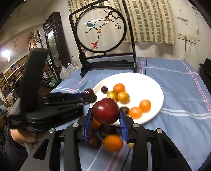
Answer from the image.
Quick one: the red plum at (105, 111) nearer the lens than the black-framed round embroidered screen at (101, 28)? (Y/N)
Y

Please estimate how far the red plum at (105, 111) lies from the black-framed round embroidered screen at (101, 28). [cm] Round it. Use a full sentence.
From the red plum at (105, 111) to the black-framed round embroidered screen at (101, 28) it is 44 cm.

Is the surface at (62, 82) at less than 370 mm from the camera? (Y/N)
N

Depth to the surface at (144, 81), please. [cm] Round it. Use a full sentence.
From where the picture was taken, the surface at (144, 81) is about 31 cm away.

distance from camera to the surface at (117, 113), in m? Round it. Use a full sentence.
The estimated depth of the surface at (117, 113) from the camera is 0.10 m.

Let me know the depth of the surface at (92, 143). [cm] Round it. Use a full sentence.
From where the picture was taken, the surface at (92, 143) is about 16 cm away.

